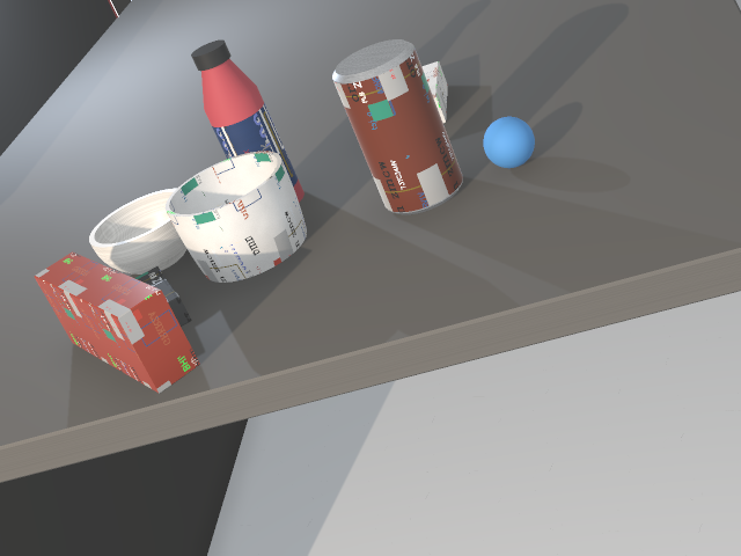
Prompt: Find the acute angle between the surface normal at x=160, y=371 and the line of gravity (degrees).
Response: approx. 90 deg

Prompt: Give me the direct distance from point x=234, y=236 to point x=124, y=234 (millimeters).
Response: approx. 176 millimeters

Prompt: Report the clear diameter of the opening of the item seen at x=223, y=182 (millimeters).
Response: approx. 94 millimeters

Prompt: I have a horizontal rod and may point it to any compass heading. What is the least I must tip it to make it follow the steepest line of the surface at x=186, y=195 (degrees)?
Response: approx. 89 deg

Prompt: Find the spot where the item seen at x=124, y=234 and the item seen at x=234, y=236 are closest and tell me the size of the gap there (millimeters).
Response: approx. 8 millimeters

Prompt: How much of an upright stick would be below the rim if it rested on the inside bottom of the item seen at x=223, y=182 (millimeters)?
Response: approx. 62 millimeters

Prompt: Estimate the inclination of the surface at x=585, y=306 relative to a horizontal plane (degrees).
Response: approx. 90 deg

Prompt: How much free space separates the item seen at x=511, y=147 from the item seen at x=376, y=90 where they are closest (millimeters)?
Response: approx. 23 millimeters

